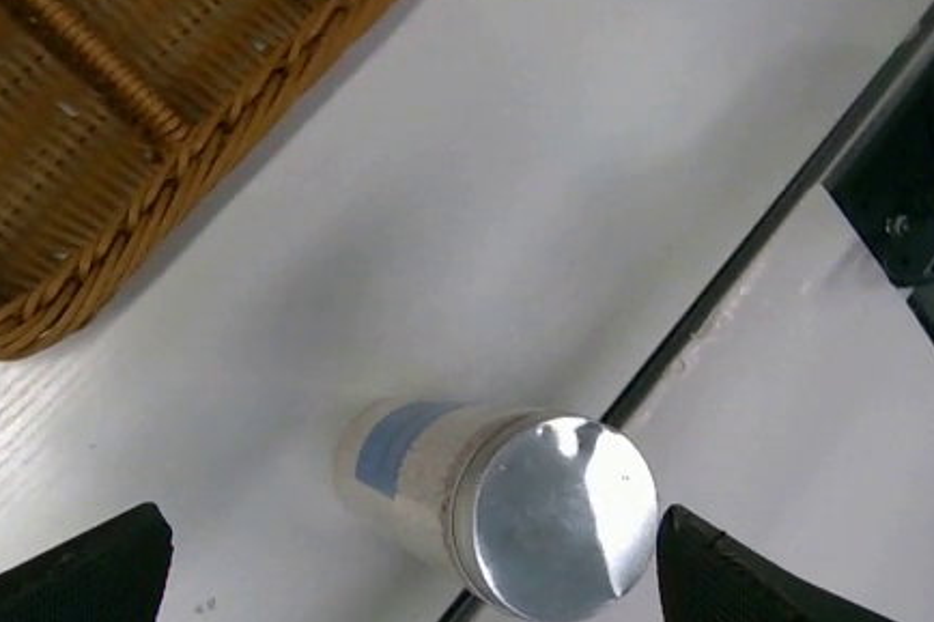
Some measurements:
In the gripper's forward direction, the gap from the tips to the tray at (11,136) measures 187mm.
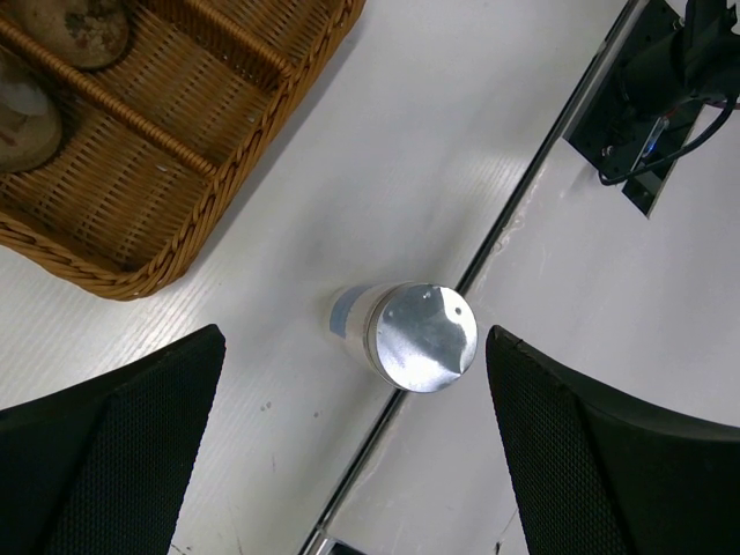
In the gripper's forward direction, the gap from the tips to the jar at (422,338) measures 44mm.
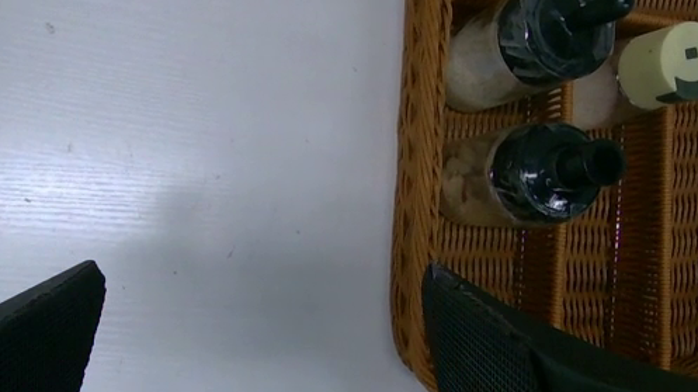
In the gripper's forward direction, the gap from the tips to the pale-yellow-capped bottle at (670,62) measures 193mm.
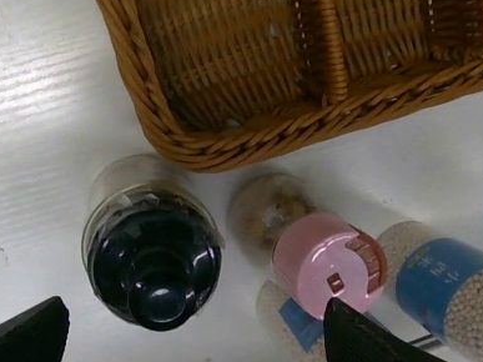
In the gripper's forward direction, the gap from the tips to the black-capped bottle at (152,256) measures 37mm.
